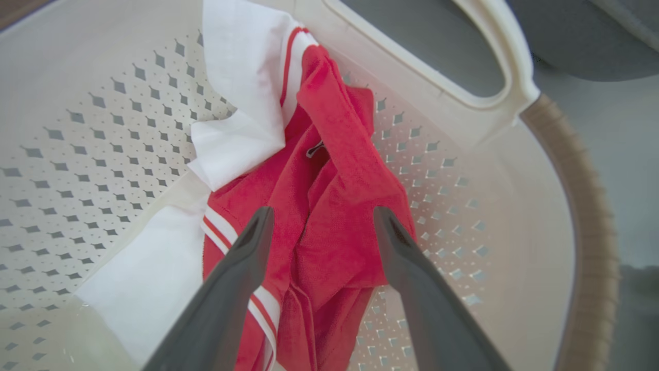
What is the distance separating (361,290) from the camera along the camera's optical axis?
6.77 inches

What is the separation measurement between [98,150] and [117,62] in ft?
0.19

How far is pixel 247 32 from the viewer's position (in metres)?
0.12

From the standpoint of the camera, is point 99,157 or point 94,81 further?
point 99,157

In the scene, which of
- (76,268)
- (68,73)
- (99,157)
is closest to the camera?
(68,73)

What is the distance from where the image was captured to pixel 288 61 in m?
0.13

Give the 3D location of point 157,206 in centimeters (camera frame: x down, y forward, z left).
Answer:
(2.3, 19.9, 14.0)

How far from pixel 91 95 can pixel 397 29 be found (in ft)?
1.12

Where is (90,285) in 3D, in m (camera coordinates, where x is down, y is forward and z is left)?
(0.079, 0.173, 0.175)

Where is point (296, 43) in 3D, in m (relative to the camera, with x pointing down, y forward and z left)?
(-0.064, 0.118, 0.016)

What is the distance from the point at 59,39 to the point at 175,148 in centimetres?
10.0

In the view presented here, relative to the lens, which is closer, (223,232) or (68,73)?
(68,73)

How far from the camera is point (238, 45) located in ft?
0.41

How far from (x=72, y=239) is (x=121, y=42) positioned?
0.454 feet

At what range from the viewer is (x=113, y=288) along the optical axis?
0.576ft

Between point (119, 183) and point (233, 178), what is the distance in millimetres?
82

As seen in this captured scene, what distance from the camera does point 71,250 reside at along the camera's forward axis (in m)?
0.16

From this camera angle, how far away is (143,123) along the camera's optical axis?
0.509 feet

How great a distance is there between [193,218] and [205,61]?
12.4cm

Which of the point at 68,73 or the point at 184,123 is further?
the point at 184,123

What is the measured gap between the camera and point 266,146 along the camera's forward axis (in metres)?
0.16

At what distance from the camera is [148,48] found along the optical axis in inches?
4.83

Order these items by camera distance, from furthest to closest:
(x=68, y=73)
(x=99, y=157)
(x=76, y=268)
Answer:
(x=76, y=268) → (x=99, y=157) → (x=68, y=73)
